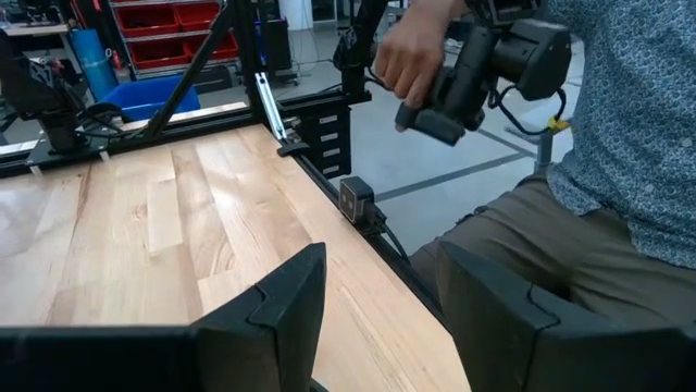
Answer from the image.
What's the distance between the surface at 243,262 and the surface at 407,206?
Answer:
Around 64.0 inches.
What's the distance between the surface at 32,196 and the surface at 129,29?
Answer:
Around 148.9 inches.
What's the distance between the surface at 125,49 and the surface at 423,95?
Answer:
Around 163.4 inches.
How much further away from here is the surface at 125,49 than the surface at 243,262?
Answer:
122.2 inches farther.
